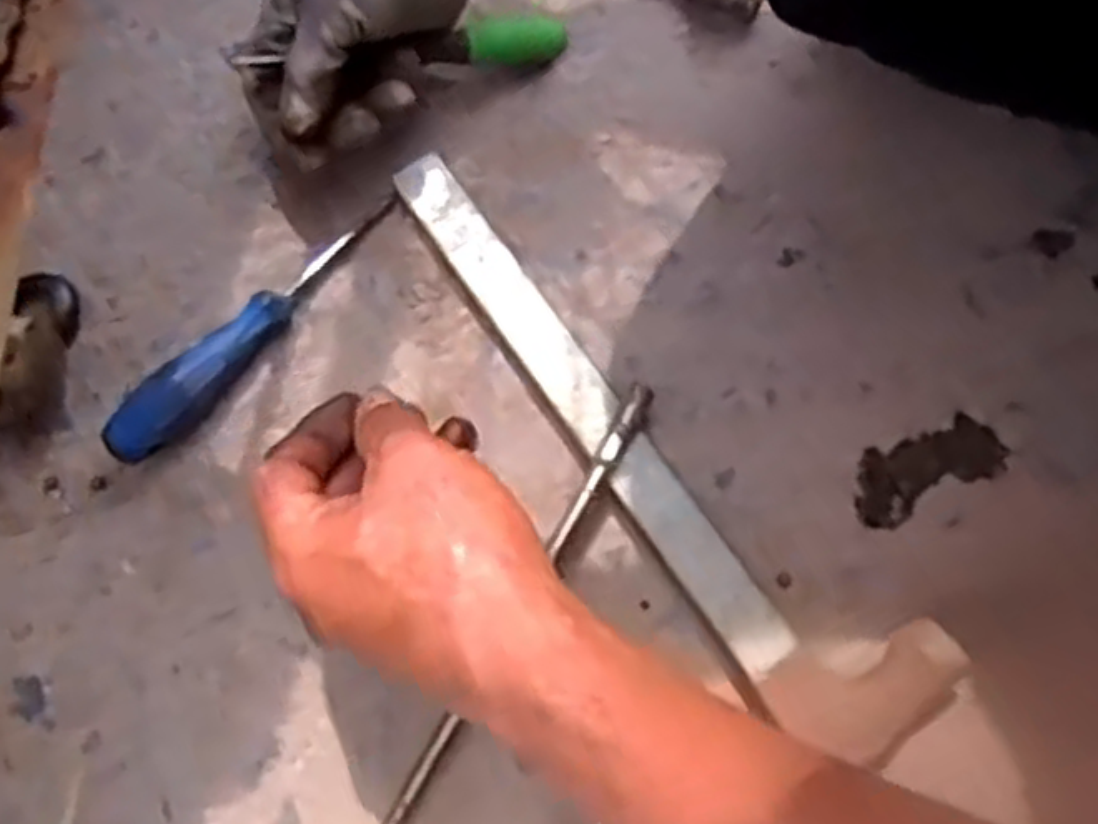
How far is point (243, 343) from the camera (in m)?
0.53
